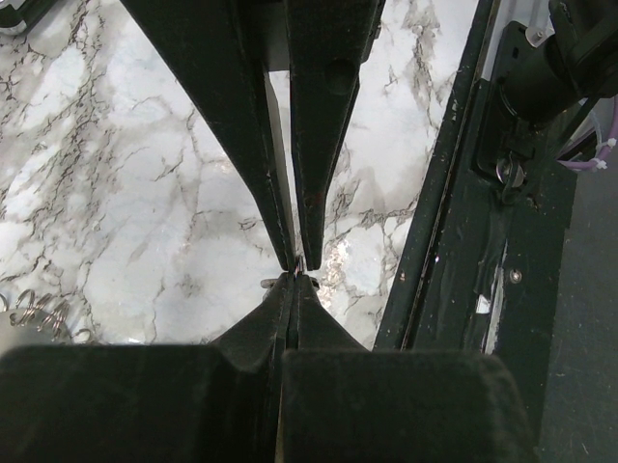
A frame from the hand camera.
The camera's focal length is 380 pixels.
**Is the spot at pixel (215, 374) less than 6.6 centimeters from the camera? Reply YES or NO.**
YES

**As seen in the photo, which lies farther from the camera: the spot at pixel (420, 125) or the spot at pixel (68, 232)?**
the spot at pixel (420, 125)

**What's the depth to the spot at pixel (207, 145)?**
about 29.1 centimeters

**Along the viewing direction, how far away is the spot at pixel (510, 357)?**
about 30.8 centimeters

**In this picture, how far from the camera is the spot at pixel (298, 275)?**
about 14.6 centimeters

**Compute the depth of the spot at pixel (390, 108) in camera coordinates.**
about 34.5 centimeters

